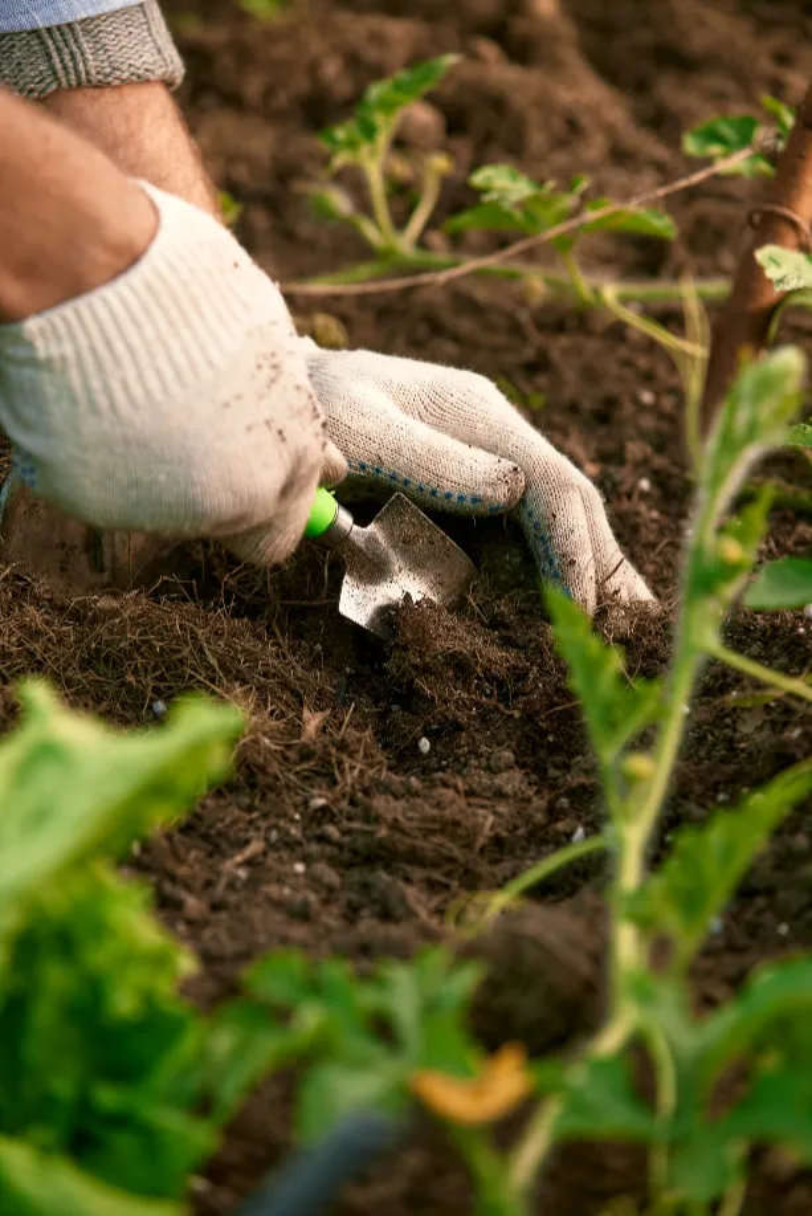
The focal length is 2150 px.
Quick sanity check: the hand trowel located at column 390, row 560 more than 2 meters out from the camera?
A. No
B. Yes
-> A
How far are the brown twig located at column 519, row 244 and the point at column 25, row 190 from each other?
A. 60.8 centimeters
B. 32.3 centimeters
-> B
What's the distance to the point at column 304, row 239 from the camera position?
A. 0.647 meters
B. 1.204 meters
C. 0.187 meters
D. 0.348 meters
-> B
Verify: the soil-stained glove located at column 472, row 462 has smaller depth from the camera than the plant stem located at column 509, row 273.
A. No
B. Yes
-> B
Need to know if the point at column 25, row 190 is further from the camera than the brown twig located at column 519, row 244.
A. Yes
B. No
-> B
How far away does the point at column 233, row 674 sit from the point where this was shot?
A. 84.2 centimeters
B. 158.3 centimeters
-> A
